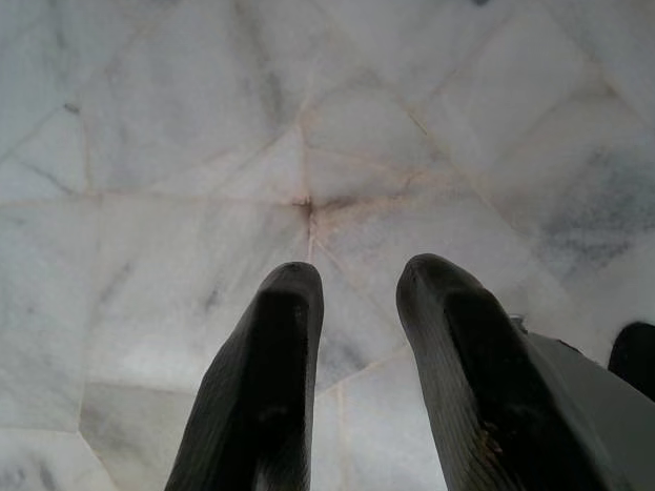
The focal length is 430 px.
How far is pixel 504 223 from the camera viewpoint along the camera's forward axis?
2.158 feet

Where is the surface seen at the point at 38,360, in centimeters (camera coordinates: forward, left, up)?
(76.5, 51.9, -20.6)

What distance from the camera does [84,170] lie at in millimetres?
779

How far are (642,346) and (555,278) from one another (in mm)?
152

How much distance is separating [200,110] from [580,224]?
64.6 cm

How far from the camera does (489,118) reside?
67.2 centimetres

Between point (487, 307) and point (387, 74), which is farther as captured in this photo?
point (387, 74)

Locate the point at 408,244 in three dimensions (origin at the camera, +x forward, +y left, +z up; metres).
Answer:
(0.675, -0.129, 0.001)

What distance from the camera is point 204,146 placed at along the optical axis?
28.84 inches

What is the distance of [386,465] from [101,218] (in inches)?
25.07

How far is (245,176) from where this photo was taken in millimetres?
718

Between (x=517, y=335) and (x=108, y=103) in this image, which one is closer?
(x=517, y=335)

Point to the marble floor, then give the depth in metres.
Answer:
[200,151], 0.733 metres

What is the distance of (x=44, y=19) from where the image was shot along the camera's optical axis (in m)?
0.844

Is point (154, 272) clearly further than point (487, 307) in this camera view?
Yes

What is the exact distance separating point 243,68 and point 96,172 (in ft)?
1.072

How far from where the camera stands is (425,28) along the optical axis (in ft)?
2.279

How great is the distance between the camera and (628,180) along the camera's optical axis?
2.100 ft
